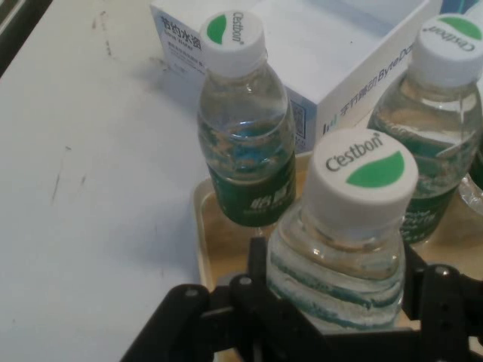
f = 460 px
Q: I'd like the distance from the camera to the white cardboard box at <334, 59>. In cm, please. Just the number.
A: 46.8
